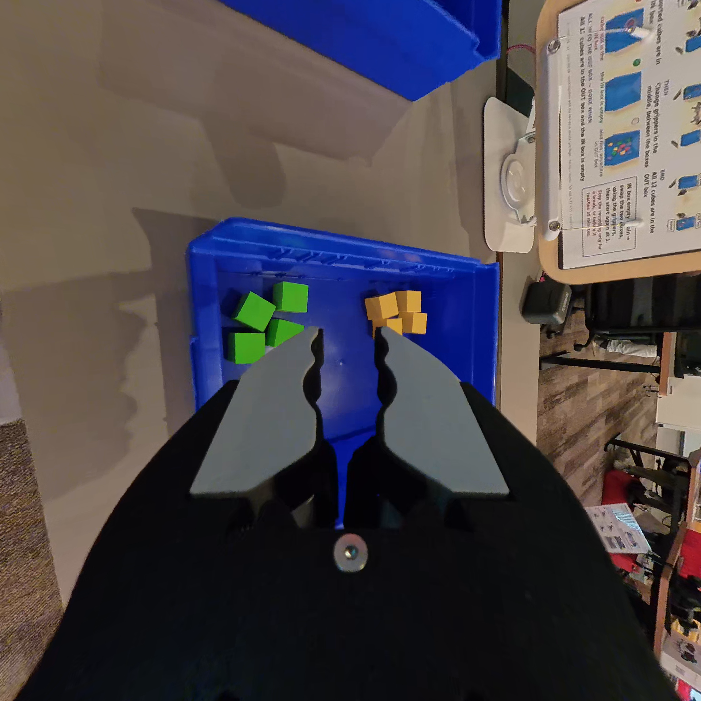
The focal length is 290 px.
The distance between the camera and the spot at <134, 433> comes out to 22.6 cm.
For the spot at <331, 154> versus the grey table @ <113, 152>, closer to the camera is the grey table @ <113, 152>.
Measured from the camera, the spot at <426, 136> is 38.2 cm away.
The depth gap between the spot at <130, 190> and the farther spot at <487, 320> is 11.9 cm.
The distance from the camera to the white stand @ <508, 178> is 48.2 cm.
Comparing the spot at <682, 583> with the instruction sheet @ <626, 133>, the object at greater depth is the spot at <682, 583>.
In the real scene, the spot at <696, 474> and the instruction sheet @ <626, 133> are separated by 417.8 cm, point to point.
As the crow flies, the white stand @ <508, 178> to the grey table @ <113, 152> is 52.7 cm.
